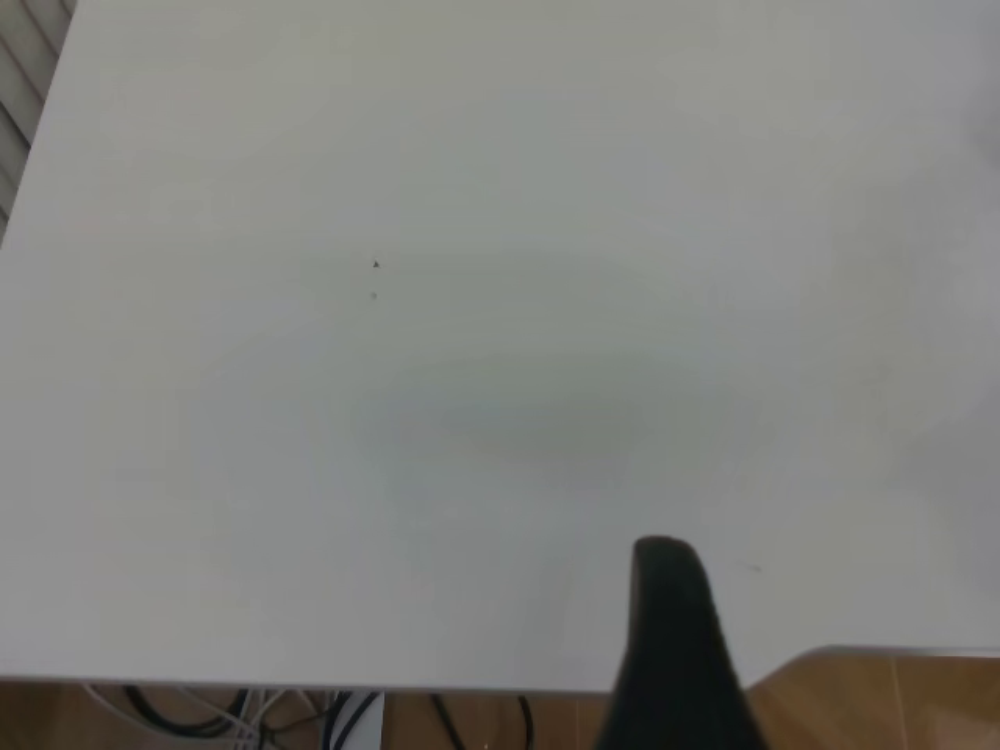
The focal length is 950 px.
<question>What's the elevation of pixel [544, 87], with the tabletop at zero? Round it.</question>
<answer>About 0 cm.</answer>
